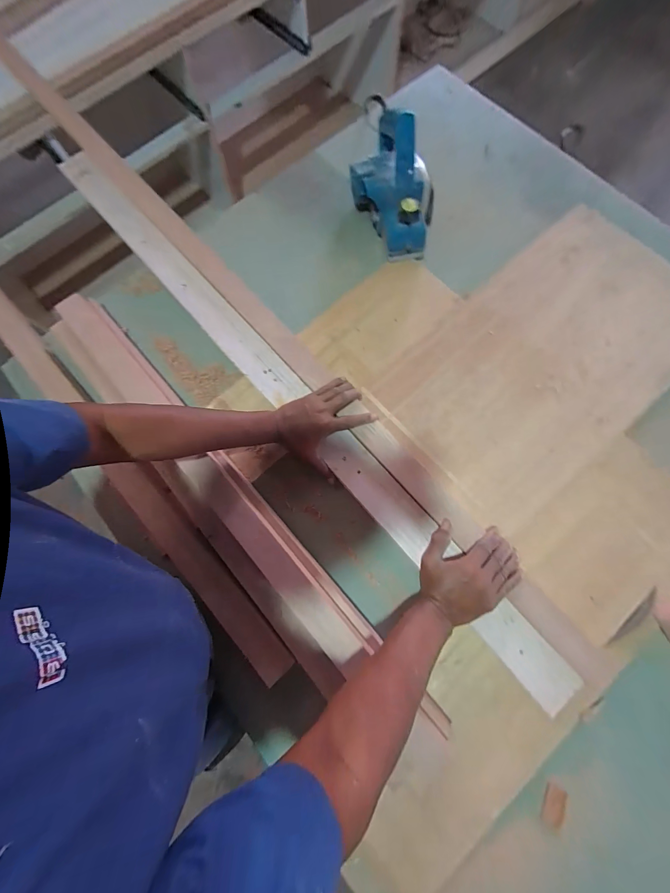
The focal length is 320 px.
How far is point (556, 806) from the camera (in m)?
0.44
